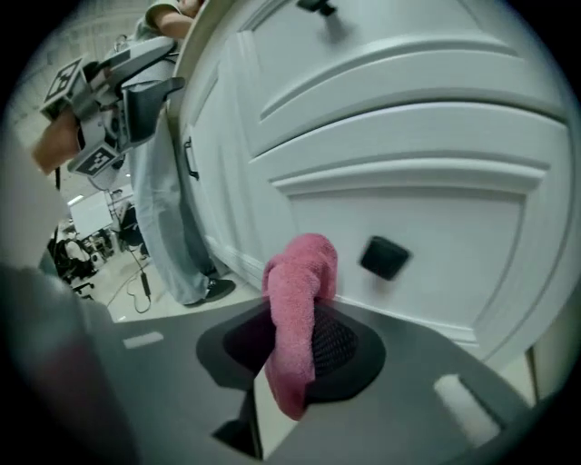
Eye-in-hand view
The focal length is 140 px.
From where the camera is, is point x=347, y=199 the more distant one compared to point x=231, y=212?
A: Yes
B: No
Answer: B: No
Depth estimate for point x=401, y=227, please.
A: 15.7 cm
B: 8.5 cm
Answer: B: 8.5 cm
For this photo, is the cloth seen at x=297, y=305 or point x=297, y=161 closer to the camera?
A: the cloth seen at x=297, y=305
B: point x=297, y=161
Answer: A: the cloth seen at x=297, y=305
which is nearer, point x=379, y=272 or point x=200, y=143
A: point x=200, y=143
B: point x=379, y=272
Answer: B: point x=379, y=272
